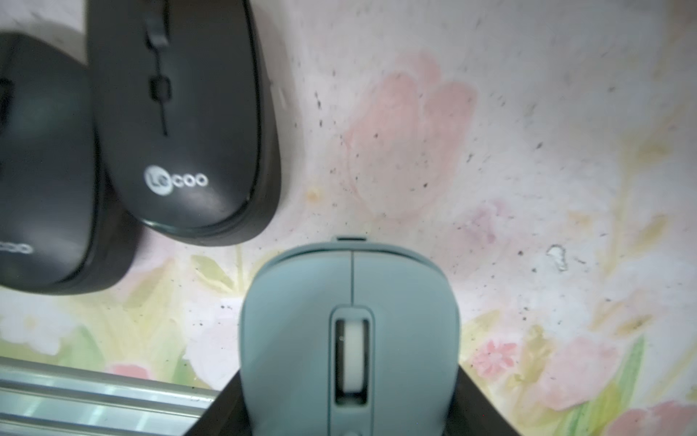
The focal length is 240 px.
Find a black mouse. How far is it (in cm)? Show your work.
Location: (69, 230)
Opposite edges: (70, 57), (70, 293)
Size in the image = 293 - 57 = 236 px
True size ≈ 8.5 cm
Distance = focal length * true size / size in the image = 240 * 8.5 / 236 = 8.6 cm
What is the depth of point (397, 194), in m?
0.119
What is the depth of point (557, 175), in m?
0.119
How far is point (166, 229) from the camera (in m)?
0.090
